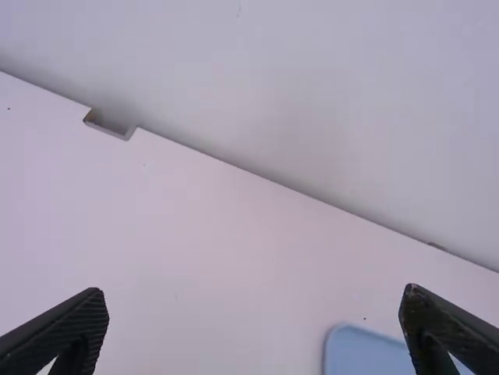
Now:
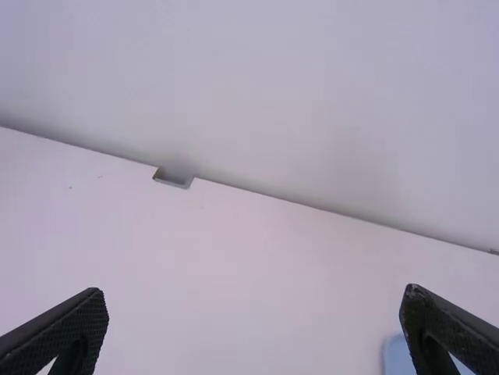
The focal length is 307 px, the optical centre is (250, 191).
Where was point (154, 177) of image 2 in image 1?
[85, 120]
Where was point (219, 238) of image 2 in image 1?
[162, 205]
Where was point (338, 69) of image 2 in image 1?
[333, 25]
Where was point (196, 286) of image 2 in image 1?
[129, 261]
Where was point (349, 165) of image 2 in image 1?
[319, 140]
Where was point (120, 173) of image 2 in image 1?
[39, 107]
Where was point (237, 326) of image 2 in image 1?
[174, 311]
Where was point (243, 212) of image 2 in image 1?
[193, 177]
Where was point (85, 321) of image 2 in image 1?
on the gripper
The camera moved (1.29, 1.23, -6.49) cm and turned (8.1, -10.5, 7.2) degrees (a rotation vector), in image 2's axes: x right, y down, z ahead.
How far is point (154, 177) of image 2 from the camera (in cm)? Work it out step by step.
In image 1: (85, 120)
Lens distortion: small
With the camera's turn undone = (85, 120) rotated by (-8.1, 10.5, -7.2) degrees = (150, 184)
Shift in y = 184 - 177 = 7 px, too small to triangulate
Estimated depth ≈ 52.3 cm
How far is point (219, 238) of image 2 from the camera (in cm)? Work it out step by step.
In image 1: (162, 205)
Lens distortion: small
With the camera's turn undone = (162, 205) rotated by (-8.1, 10.5, -7.2) degrees = (224, 255)
Shift in y = 255 - 238 = 17 px
Pixels from centre = 255 - 191 = 64 px
Depth = (focal length · move down - pixels from centre · move ahead) / shift = (307 · 1.23 - 64 · (-6.49)) / 17 = (377.61 - (-415.36)) / 17 = 792.97 / 17 = 46.6 cm
